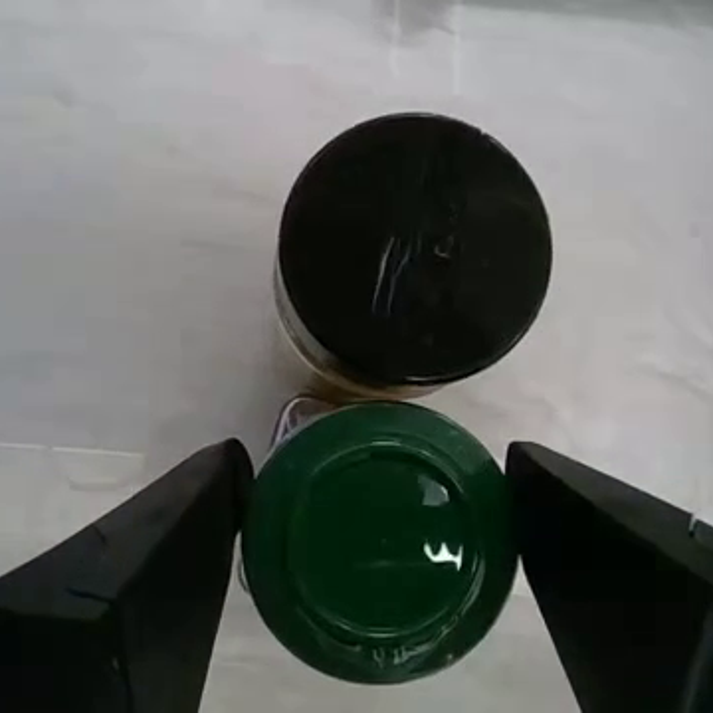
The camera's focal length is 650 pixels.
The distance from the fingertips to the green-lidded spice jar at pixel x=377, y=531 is 0.016 meters.
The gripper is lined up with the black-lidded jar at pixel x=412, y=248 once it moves 0.004 meters to the right and 0.037 meters up.
